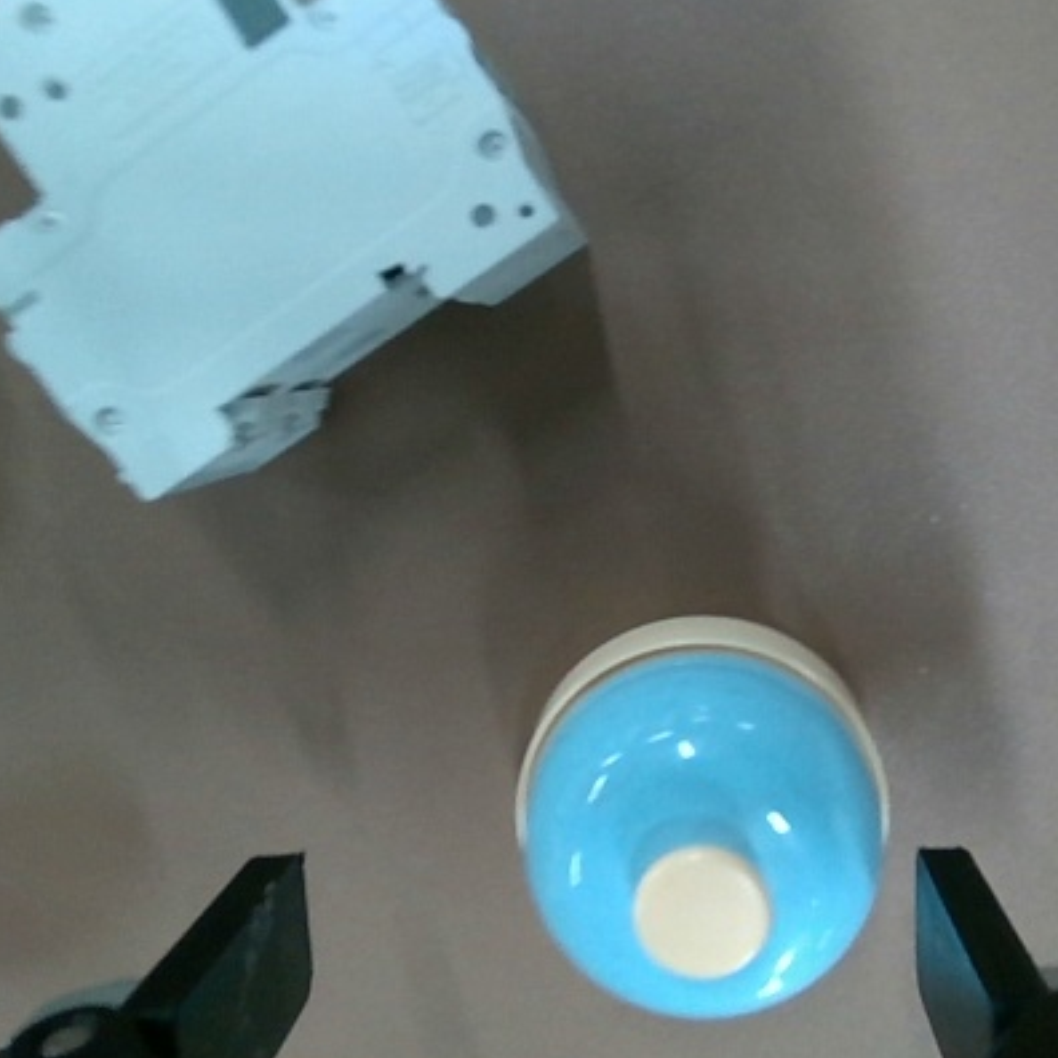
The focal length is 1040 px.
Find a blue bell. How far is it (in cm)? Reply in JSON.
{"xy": [701, 850], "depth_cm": 14.9}
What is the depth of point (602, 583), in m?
0.18
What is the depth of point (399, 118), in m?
0.14
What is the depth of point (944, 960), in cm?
13.3
